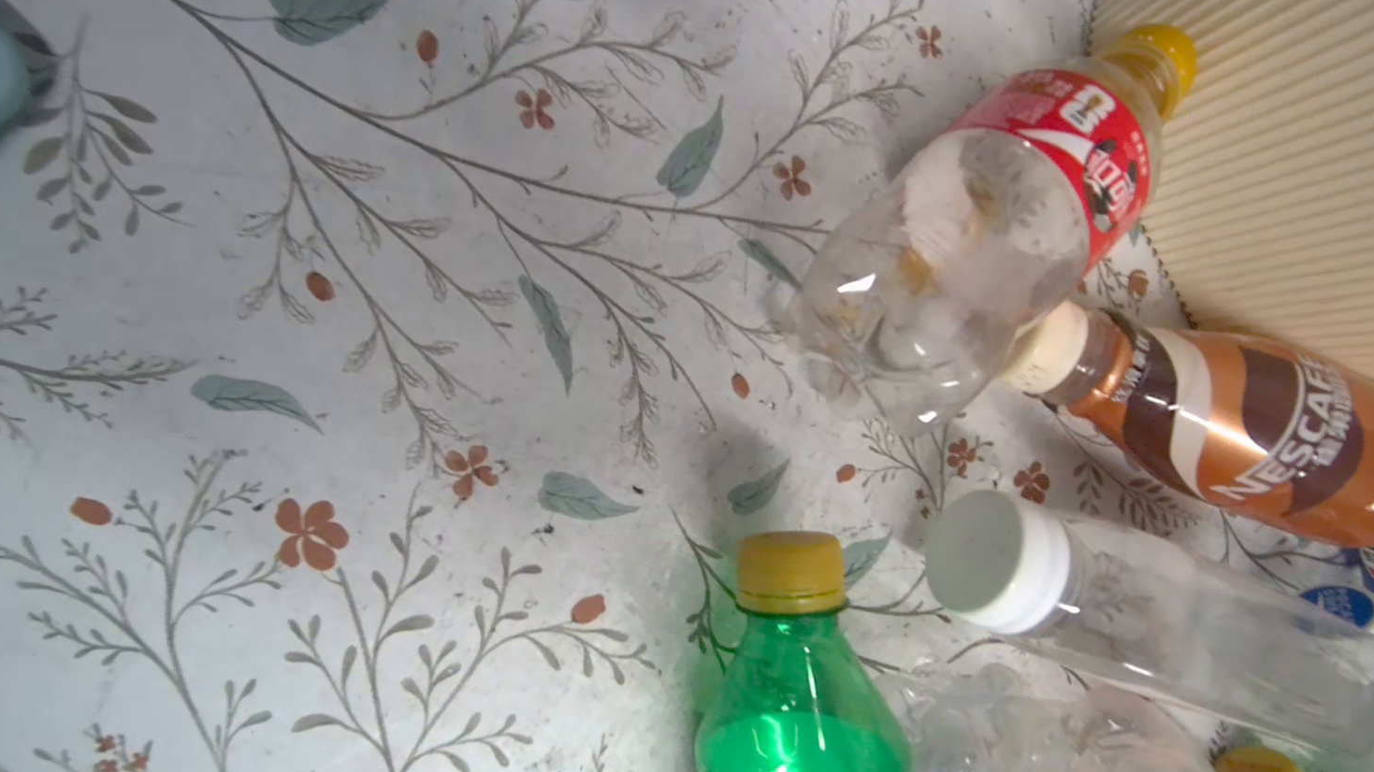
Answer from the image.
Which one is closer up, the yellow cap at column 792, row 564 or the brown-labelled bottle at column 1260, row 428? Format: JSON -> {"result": "yellow cap"}
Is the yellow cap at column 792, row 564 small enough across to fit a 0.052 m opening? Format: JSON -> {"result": true}
